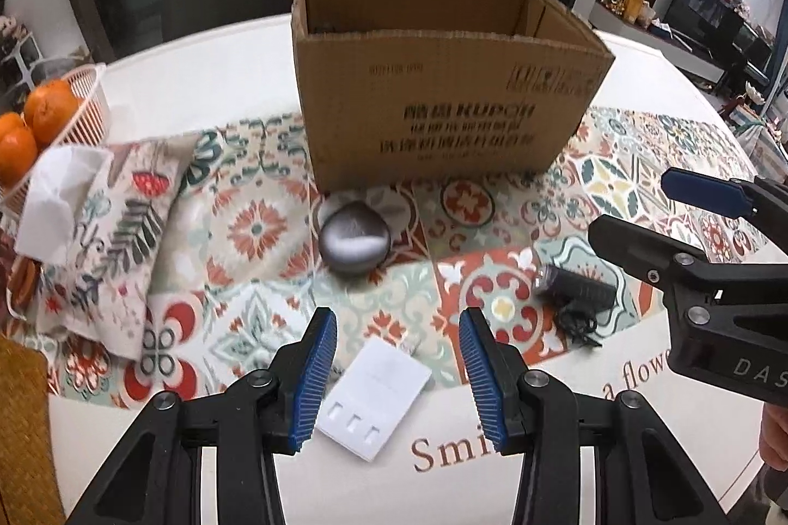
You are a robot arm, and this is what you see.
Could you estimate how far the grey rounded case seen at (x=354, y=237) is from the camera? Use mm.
236 mm.
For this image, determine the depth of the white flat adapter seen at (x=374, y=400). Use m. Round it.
0.19 m.
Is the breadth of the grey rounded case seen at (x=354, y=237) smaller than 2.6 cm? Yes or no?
no
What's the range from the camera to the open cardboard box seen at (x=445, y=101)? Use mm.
Roughly 211 mm from the viewpoint.
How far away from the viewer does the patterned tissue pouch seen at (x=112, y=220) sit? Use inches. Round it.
Close to 8 in.
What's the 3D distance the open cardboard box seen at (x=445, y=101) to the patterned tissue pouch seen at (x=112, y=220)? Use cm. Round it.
approx 27 cm
